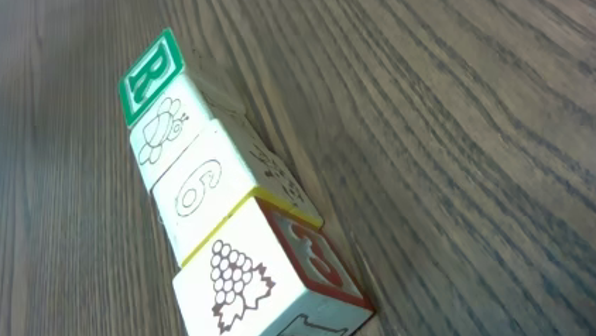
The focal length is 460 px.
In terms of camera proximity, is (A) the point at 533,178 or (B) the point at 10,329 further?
(B) the point at 10,329

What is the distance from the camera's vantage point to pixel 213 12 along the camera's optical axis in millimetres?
218

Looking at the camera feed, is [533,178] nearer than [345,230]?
Yes

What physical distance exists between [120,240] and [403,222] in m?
0.126

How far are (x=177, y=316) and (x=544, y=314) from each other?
0.111 m

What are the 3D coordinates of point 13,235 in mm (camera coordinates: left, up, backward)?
(159, -38, -258)

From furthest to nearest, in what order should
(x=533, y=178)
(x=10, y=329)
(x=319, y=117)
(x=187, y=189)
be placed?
(x=10, y=329) > (x=319, y=117) > (x=187, y=189) > (x=533, y=178)

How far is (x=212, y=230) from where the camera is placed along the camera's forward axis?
11.0 centimetres

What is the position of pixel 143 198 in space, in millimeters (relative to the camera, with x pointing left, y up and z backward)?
(64, -13, -192)

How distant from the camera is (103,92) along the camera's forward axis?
259mm

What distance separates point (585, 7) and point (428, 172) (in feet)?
0.175

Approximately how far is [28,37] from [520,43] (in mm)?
409

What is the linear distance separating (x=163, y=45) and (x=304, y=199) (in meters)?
0.079

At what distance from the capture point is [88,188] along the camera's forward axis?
226 mm

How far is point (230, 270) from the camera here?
0.101 m

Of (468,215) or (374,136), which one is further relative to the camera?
(374,136)

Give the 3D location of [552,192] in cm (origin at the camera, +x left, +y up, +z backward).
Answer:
(-5.4, -0.5, -9.5)

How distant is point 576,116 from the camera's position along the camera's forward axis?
9.9 centimetres

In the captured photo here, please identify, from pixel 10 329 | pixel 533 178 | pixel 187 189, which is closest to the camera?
pixel 533 178

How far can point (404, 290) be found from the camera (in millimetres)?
106

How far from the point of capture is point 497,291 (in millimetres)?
94

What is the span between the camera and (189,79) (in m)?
0.146

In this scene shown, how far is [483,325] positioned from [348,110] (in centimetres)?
7.4
